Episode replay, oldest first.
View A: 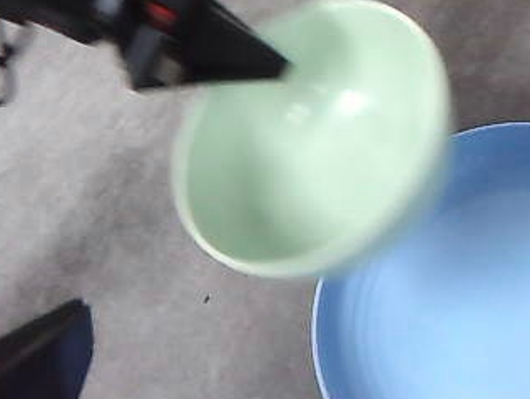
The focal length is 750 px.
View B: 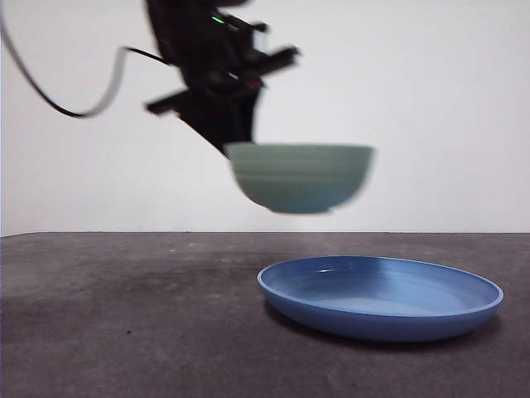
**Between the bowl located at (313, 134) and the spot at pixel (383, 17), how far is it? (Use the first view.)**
79 mm

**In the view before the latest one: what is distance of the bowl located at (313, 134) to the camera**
405 mm

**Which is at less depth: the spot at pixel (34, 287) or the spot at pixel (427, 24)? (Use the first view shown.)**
The spot at pixel (427, 24)

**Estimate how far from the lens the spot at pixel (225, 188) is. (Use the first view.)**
392 mm

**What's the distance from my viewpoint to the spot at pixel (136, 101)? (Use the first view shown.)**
653 mm

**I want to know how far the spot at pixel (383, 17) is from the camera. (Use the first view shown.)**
356 mm

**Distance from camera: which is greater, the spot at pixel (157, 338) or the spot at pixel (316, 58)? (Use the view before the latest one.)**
The spot at pixel (157, 338)

